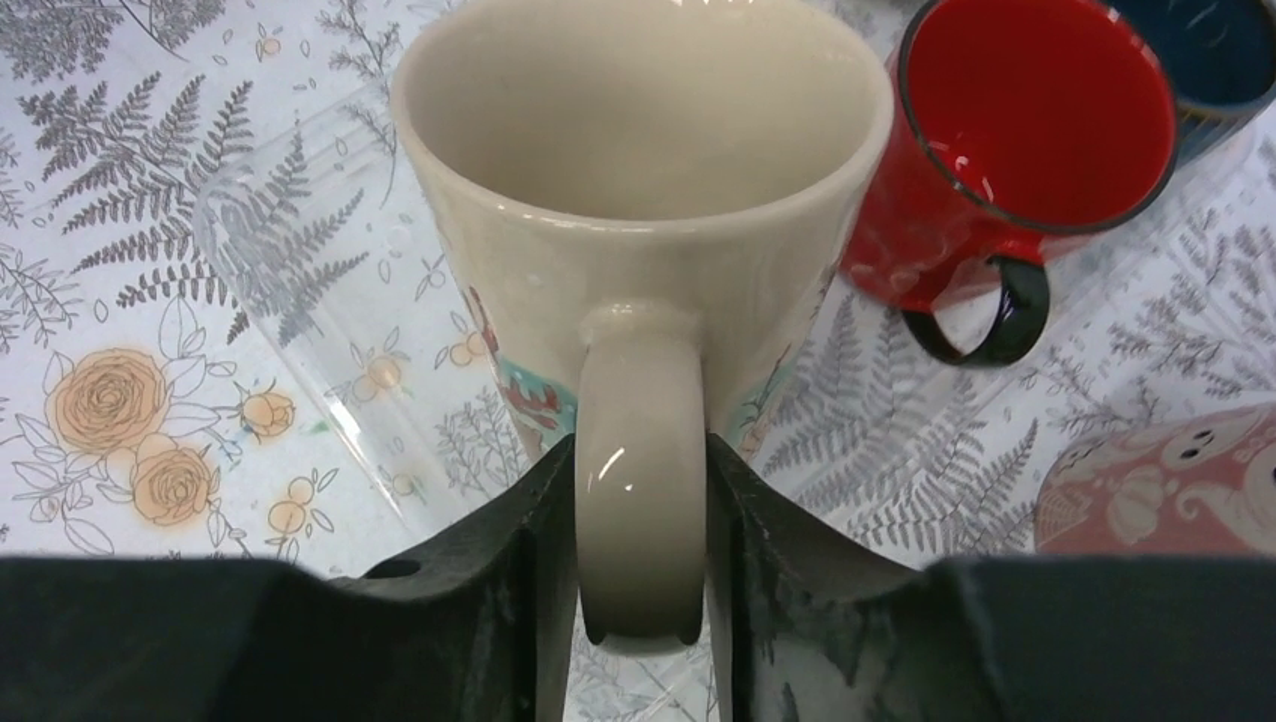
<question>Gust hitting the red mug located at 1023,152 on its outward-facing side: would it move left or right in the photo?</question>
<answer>left</answer>
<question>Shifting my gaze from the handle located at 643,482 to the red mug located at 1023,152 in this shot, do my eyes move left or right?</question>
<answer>right</answer>
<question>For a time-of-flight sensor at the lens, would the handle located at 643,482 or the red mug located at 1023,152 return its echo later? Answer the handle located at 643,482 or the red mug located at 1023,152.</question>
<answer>the red mug</answer>
